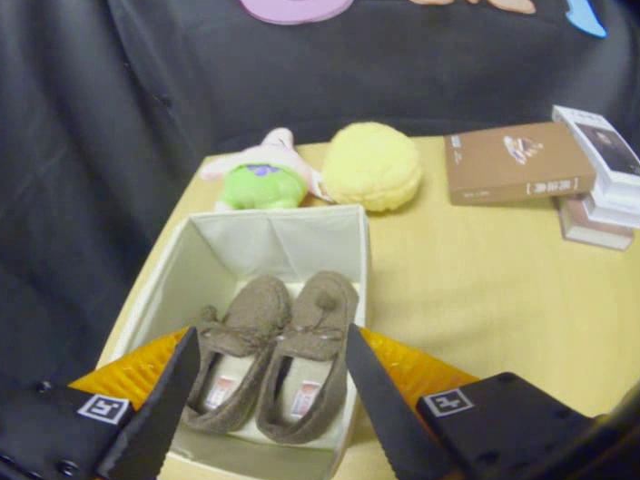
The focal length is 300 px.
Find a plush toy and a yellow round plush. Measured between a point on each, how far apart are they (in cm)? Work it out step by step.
Plush toy: pixel (270, 178), depth ≈ 46.0 cm
Yellow round plush: pixel (371, 175), depth ≈ 41.4 cm
Offset across the image ≈ 14.7 cm
Depth offset = 46.0 - 41.4 = 4.6 cm
Distance = sqrt(offset across the image^2 + depth offset^2) = sqrt(14.7^2 + 4.6^2) = 15.4 cm
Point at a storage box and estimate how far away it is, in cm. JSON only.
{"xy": [230, 246], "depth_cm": 36.1}
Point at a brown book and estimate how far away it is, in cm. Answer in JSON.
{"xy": [516, 161], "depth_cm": 36.5}
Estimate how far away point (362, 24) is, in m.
0.51
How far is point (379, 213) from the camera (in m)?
0.47
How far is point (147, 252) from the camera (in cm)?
85.4
